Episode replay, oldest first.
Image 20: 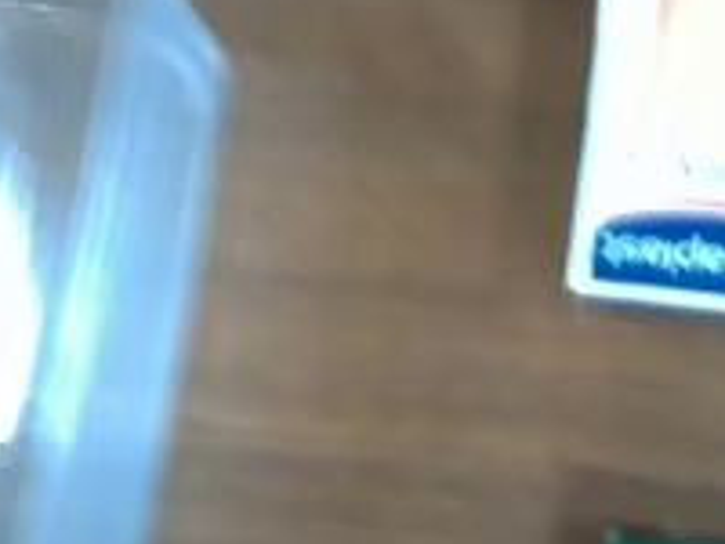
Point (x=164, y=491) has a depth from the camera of 38.2 centimetres.
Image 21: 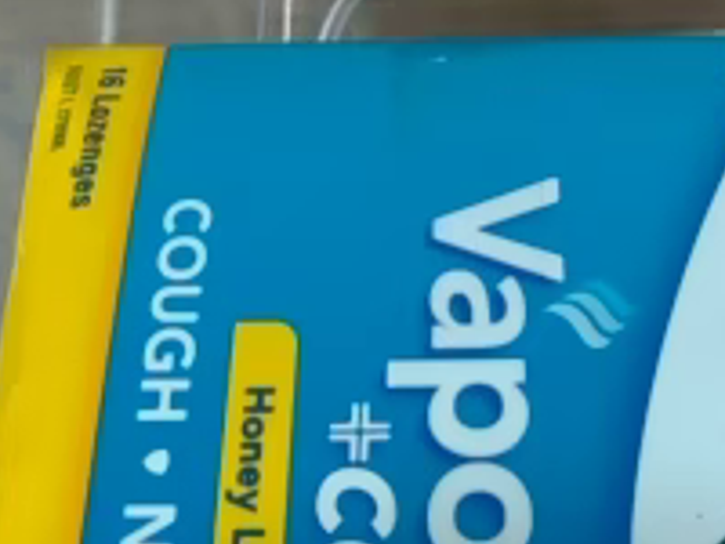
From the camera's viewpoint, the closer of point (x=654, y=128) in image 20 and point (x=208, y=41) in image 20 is point (x=654, y=128) in image 20.
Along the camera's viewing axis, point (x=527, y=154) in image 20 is 37.7 centimetres out.
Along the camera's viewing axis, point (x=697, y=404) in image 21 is 8.6 centimetres out.
